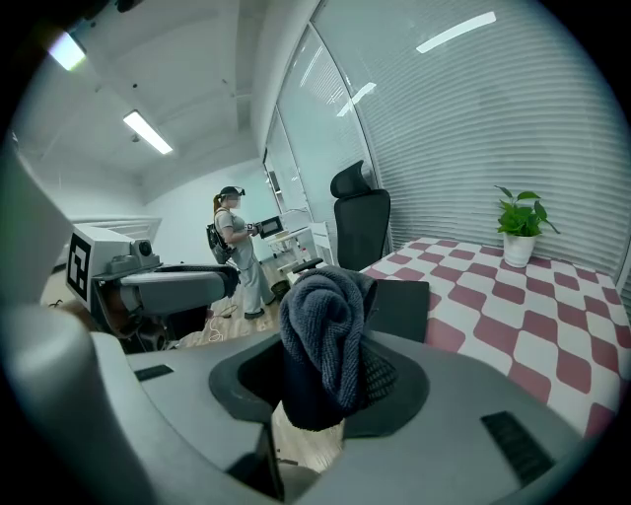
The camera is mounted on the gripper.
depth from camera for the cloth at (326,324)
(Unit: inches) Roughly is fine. ~3 in.
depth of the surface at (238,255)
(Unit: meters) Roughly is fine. ~1.58 m.
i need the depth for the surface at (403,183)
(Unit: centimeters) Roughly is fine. ~64 cm.
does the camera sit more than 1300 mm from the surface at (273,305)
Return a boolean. True
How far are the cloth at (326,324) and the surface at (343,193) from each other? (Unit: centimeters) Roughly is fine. ~94 cm.
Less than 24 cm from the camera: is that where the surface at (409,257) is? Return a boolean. False
